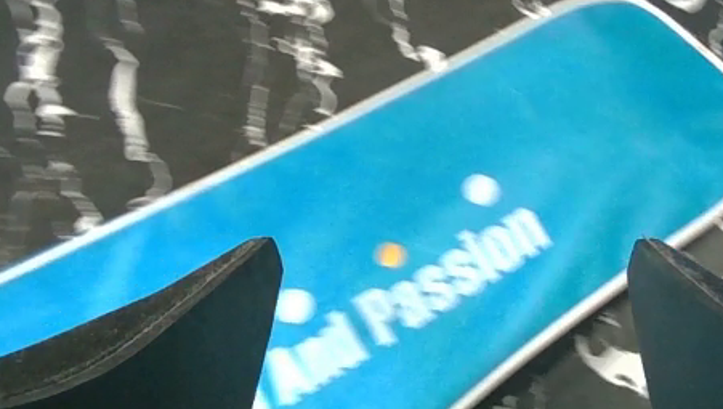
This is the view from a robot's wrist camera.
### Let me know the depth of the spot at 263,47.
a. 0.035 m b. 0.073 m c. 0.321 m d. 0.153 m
c.

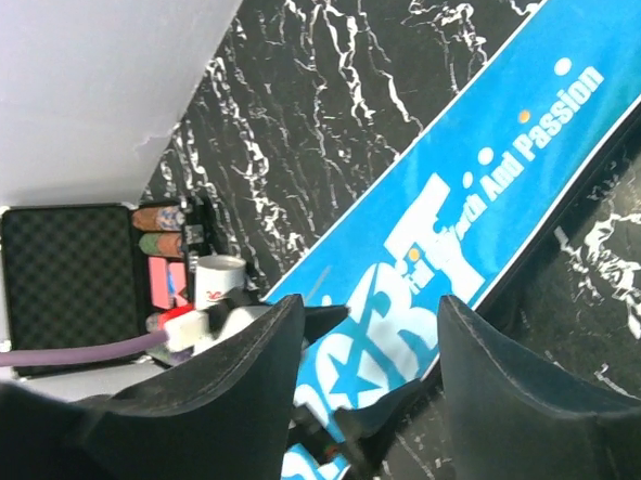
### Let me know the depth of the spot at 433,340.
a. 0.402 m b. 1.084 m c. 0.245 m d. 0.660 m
a.

